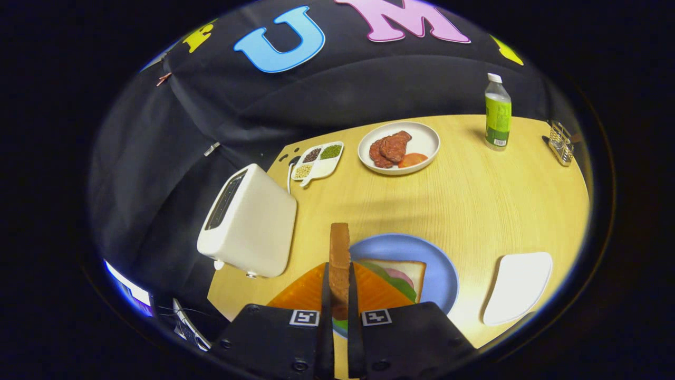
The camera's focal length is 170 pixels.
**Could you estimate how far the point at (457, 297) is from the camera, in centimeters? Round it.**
15

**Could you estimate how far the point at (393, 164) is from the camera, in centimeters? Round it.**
37

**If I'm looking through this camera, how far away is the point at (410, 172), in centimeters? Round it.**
34

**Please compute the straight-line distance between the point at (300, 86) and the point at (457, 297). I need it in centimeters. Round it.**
75

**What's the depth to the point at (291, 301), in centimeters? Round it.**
8

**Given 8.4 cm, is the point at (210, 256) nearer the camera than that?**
no

